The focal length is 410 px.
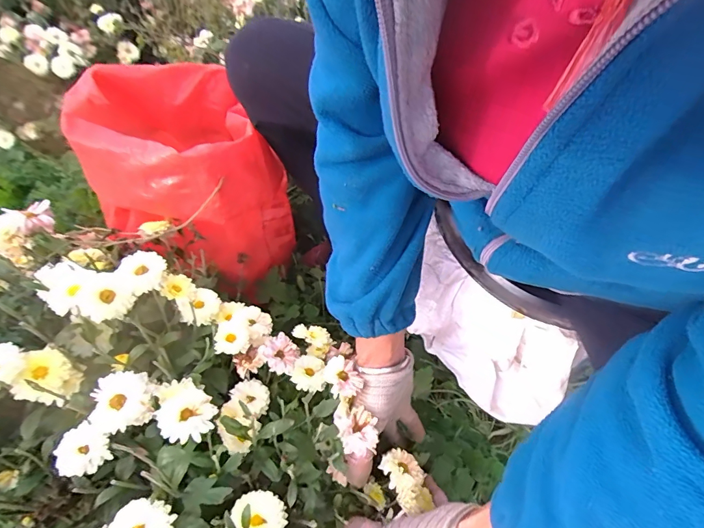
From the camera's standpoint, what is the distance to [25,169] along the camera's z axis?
1006mm

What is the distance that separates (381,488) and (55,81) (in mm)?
1186

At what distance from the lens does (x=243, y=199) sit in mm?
542

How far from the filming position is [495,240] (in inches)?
12.13

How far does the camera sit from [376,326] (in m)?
0.385

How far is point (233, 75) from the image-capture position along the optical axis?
502mm

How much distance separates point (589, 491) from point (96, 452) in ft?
1.201

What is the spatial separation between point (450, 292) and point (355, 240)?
6.66 inches

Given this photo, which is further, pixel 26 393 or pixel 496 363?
pixel 496 363

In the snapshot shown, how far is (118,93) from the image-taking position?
23.86 inches

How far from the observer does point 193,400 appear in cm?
36.3

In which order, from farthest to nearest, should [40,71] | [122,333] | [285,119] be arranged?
[40,71]
[285,119]
[122,333]

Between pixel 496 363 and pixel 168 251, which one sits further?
pixel 168 251

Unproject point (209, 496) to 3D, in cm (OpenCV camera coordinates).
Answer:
(-11.8, 19.3, 34.6)

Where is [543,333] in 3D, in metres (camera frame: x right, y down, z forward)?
(0.200, 0.072, 0.424)

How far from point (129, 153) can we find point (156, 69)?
244 millimetres

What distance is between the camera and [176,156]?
1.541 ft

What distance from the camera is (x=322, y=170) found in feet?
1.134

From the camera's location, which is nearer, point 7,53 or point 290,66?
point 290,66

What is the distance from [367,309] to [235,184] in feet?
0.842

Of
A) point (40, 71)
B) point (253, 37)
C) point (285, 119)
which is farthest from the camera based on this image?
point (40, 71)

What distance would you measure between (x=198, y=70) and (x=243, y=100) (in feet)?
0.794

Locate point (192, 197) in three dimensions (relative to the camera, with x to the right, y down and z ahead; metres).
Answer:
(-0.190, -0.080, 0.500)
